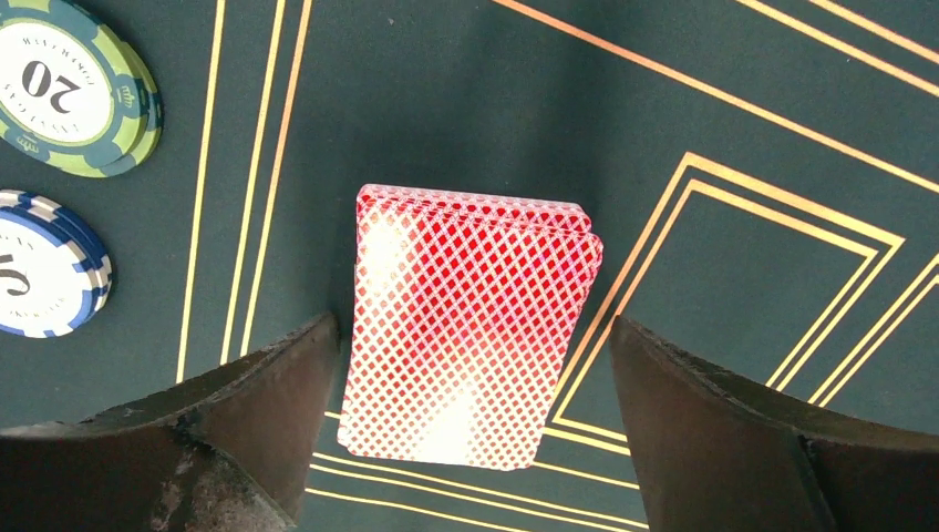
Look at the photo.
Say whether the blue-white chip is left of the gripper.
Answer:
Yep.
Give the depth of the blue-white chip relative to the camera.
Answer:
0.130m.
